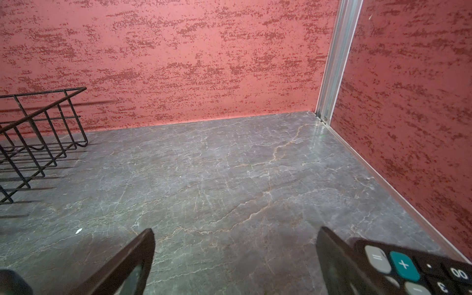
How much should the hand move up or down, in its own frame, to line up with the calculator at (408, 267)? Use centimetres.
About 8 cm down.
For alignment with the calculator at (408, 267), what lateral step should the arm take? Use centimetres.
17 cm right to line up with the calculator at (408, 267).
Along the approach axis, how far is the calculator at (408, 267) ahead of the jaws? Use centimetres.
Around 3 cm forward.
